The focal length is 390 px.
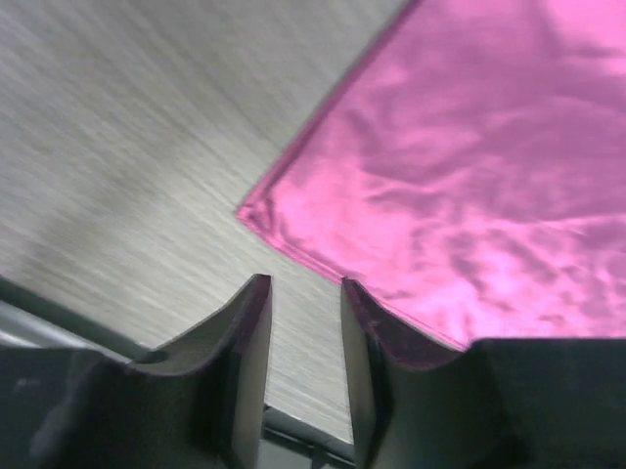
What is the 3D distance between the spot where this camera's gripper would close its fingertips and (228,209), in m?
0.082

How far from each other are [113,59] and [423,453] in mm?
179

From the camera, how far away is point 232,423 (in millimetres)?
64

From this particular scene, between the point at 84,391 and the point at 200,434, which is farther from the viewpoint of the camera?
the point at 200,434

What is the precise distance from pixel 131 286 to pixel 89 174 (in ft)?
0.245

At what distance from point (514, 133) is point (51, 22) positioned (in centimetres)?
22.9

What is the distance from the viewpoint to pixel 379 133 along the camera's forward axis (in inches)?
7.93

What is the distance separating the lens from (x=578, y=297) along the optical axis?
1.061 feet

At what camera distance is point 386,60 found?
0.591 ft

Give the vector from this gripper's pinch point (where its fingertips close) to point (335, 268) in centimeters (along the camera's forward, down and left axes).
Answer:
(10.1, 0.2, -1.8)

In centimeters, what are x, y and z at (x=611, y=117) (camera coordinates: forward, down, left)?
(22.3, -7.0, -17.5)

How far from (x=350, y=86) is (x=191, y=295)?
15.6cm

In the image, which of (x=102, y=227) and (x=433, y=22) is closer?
(x=433, y=22)

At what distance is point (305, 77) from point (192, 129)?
0.059 meters

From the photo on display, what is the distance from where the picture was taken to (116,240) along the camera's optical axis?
208mm

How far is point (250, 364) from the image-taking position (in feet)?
0.279

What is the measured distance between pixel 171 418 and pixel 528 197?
0.259 metres

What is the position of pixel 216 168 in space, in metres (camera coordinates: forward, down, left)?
(0.196, -0.035, 0.050)

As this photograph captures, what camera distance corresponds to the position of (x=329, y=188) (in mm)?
215

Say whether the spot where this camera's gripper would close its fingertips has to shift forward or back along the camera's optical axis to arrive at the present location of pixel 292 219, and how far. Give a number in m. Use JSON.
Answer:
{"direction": "forward", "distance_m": 0.073}

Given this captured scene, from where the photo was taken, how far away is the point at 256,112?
18.3 cm

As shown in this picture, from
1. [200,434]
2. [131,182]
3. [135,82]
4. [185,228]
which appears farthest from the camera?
[185,228]

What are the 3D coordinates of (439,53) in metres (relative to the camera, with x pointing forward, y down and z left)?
(0.183, -0.088, -0.060)

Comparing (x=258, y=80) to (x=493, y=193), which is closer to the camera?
(x=258, y=80)

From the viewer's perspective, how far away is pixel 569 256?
0.949ft

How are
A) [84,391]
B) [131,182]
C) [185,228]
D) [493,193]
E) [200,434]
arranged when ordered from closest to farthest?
1. [84,391]
2. [200,434]
3. [131,182]
4. [185,228]
5. [493,193]

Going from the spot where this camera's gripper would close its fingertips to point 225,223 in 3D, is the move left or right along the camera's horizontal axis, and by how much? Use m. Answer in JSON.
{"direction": "left", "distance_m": 0.046}
